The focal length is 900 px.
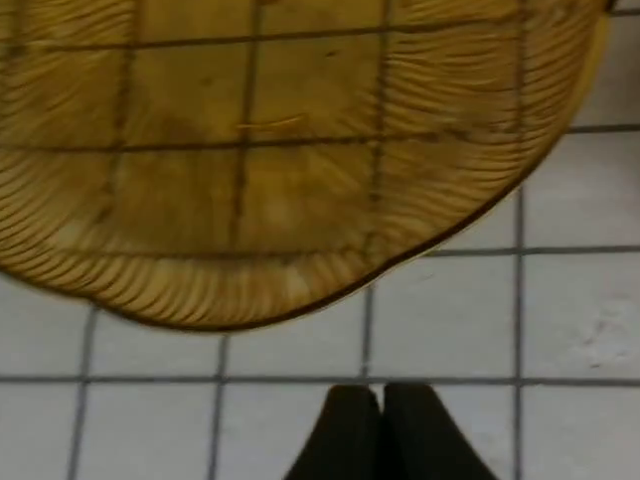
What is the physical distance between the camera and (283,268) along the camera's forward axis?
11.56 inches

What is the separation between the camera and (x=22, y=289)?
0.33m

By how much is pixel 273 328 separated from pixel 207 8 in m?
0.13

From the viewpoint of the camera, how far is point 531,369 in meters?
0.28

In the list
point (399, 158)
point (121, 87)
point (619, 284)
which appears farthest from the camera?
point (121, 87)

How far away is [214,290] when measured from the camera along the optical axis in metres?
0.29

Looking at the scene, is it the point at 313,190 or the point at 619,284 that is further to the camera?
the point at 313,190

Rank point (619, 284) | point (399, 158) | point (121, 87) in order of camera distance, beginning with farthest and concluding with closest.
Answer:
1. point (121, 87)
2. point (399, 158)
3. point (619, 284)

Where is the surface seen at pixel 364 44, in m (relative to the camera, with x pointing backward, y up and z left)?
(-0.324, 0.071, -0.016)

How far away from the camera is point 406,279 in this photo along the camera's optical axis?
29.9 centimetres

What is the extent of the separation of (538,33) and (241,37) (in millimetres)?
109

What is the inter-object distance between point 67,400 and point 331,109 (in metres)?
0.14

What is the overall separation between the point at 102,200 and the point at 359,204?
94mm

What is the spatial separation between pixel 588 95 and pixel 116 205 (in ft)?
0.56

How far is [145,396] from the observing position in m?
0.31

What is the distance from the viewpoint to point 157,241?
1.033 feet

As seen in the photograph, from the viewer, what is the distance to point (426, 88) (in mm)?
313

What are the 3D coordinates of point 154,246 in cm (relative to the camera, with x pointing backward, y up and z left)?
(-31.3, -0.2, 5.7)

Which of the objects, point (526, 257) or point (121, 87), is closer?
point (526, 257)

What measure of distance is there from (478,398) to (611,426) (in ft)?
0.13

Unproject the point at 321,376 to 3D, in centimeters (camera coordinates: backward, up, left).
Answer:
(-29.9, -4.5, -0.1)

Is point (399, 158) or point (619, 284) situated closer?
point (619, 284)

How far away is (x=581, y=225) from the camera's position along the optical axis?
0.29 m
